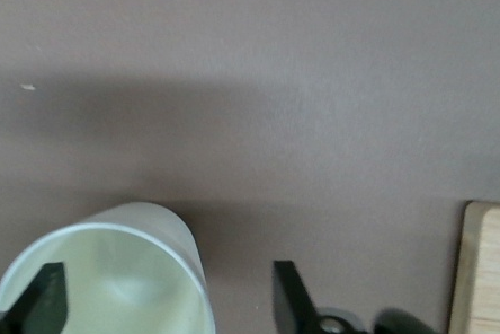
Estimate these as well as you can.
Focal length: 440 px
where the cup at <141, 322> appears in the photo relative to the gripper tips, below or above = below
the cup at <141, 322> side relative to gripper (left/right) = left
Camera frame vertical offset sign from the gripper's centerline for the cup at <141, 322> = down
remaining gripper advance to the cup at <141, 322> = 3.4cm
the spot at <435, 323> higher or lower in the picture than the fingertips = lower
